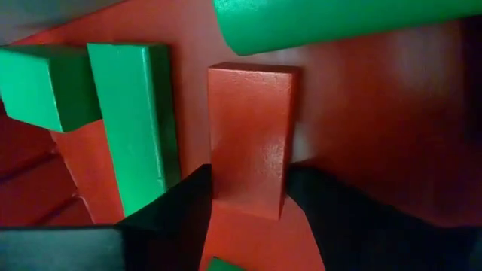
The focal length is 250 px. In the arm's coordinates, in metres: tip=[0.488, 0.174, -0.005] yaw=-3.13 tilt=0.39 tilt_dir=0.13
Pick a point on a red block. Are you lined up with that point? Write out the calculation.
Red block: pixel (252, 135)
Where the gripper would land: (263, 176)
Gap right in the image ≈ -0.001 m
Gap up in the image ≈ 0.024 m
Image right, in the arm's axes = (cos(yaw), sin(yaw)) = (cos(-3.13), sin(-3.13)) = (-1.000, -0.012)
Image up, in the arm's axes = (-sin(yaw), cos(yaw)) = (0.012, -1.000)
Move = gap right × image right + gap up × image up = -0.001 × (-1.000, -0.012) + 0.024 × (0.012, -1.000) = (0.001, -0.024) m
New position = tip + move = (0.488, 0.174) + (0.001, -0.024) = (0.489, 0.150) m
Length of the move = √(0.001² + (-0.024)²) = 0.024 m
Lined up (within 0.02 m)? 0.024 ≥ 0.02, so no
